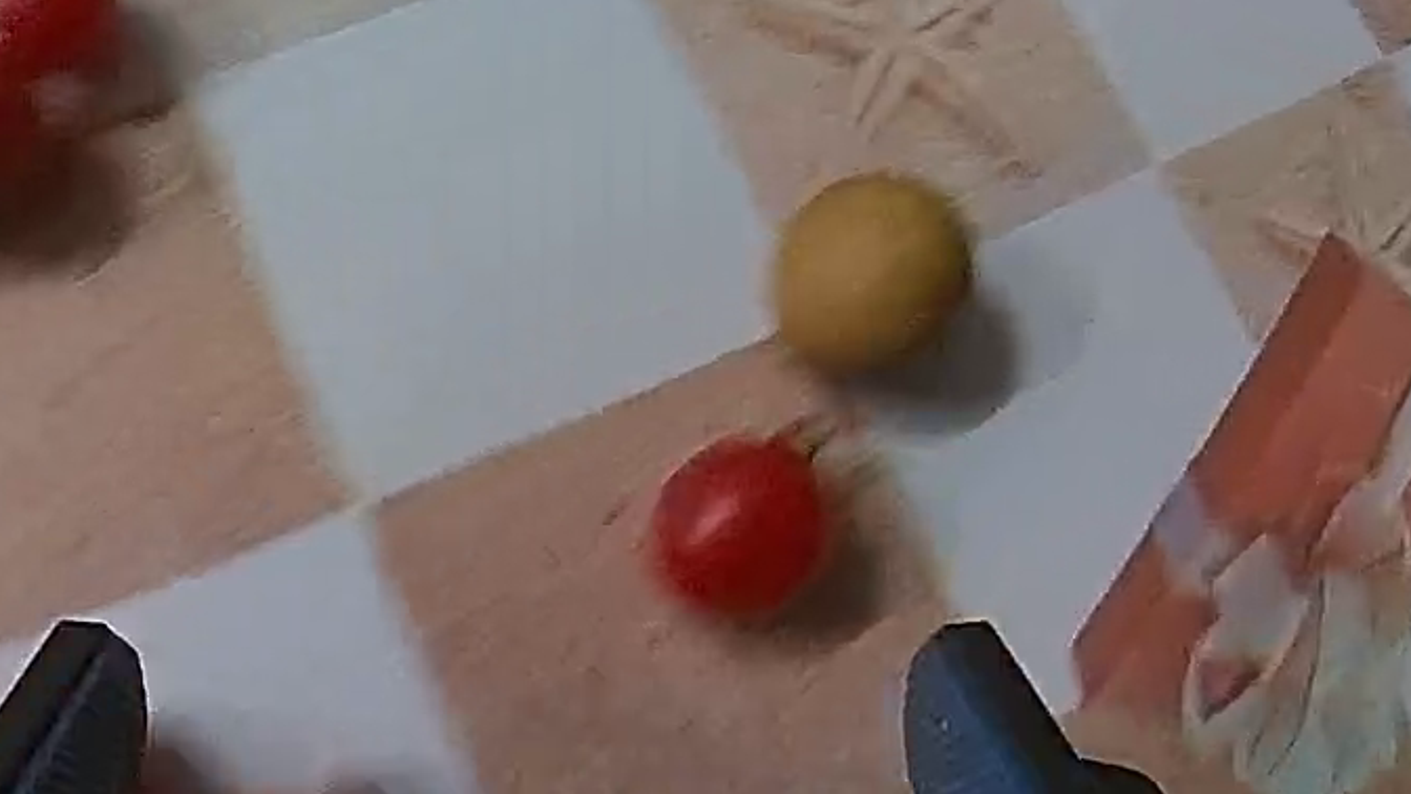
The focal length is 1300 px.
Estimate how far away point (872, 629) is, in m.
0.158
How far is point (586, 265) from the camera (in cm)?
17.1
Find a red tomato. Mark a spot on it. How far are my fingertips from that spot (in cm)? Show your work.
Where the fingertips would meet: pixel (520, 636), depth ≈ 13.1 cm
Red tomato: pixel (738, 519), depth ≈ 14.4 cm
Ahead = object depth - fingertip depth = 14.4 - 13.1 = 1.3 cm
Right of the fingertips ≈ 2.5 cm
Down from the fingertips ≈ -1.0 cm
Distance = √(ahead² + right² + down²) = √(1.3² + 2.5² + (-1.0)²) = 3.0 cm
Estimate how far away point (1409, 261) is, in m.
0.184
